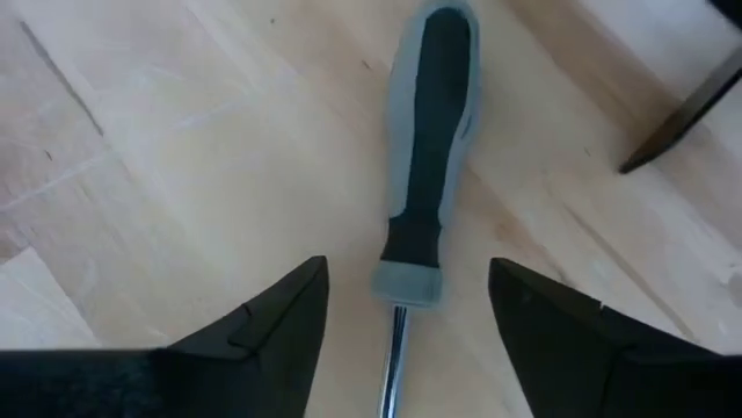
**Question:** For the tool to point directly at the thin metal rod, does it move up or down in the camera picture?
**Answer:** down

**Question:** Find the distance between the thin metal rod and the camera. Report lengths in cm. Digits only.
**Answer:** 12.1

**Question:** How much lateral travel brings the tool tip in line with the thin metal rod in cm?
**Answer:** left: 0.3

